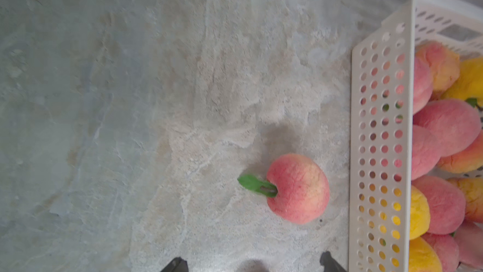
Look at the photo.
1. If the orange-pink peach located at (467, 160) and the wrinkled pink peach located at (299, 204) got mixed up and traded places, where would the wrinkled pink peach located at (299, 204) sit relative to the orange-pink peach located at (467, 160) afterward, right or left?
right
2. Suppose the orange-pink peach located at (467, 160) and the wrinkled pink peach located at (299, 204) traded spots. Would the orange-pink peach located at (467, 160) then be farther from the camera than the wrinkled pink peach located at (299, 204)?
no
3. An arrow drawn on the photo from the wrinkled pink peach located at (299, 204) to the orange-pink peach located at (467, 160) points which way horizontally, right or left?
right
4. With the gripper at the image centre, which of its sides is less likely to bump the white perforated plastic basket located at (436, 17), left or right?
left
5. Assuming the orange-pink peach located at (467, 160) and the wrinkled pink peach located at (299, 204) were identical in real size, which would cover fewer pixels, the orange-pink peach located at (467, 160) or the wrinkled pink peach located at (299, 204)?
the orange-pink peach
6. If the robot collected items in top-down order as shown in the photo, which of the wrinkled pink peach located at (299, 204) or the orange-pink peach located at (467, 160) would be collected earlier?
the orange-pink peach
